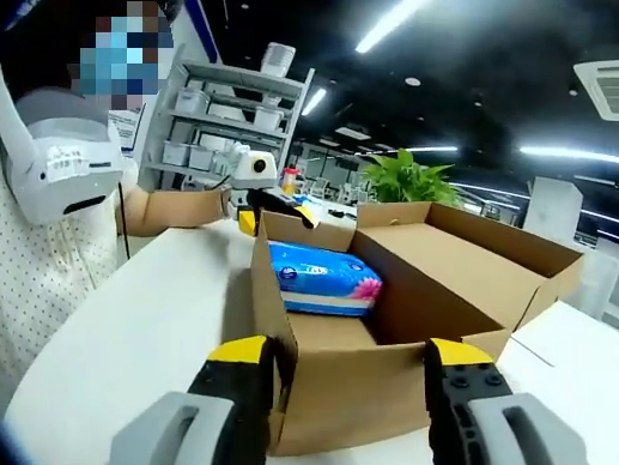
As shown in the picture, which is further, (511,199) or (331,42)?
(511,199)

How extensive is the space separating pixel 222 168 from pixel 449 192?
2.280 m

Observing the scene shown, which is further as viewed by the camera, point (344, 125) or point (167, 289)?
point (344, 125)

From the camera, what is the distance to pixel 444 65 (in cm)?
211.5

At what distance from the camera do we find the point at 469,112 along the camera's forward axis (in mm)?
2840

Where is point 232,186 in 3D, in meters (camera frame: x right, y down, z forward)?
(-0.131, -0.077, 0.411)

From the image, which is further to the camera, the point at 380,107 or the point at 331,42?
the point at 380,107

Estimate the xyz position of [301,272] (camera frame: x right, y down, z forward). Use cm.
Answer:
(-0.9, 4.2, 26.6)

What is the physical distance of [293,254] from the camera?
0.981 feet

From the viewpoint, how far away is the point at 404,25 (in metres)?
1.755

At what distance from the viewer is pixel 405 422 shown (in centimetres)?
11.9

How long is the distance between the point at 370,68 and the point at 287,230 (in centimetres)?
345.9

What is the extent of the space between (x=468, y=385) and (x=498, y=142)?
15.471 feet

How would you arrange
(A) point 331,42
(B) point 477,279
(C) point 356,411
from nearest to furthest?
(C) point 356,411 < (B) point 477,279 < (A) point 331,42

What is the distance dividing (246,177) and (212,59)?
145.70 inches

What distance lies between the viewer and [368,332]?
0.272m

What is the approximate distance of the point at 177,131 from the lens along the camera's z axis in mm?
2653

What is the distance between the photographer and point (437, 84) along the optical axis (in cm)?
257.4

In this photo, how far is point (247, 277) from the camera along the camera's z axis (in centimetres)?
35.0

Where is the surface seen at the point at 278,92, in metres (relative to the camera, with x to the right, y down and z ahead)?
(-0.401, -1.610, 2.607)

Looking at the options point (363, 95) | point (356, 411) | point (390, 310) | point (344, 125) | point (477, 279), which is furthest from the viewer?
point (344, 125)

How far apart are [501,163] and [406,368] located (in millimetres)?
5551

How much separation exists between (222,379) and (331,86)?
452.9cm
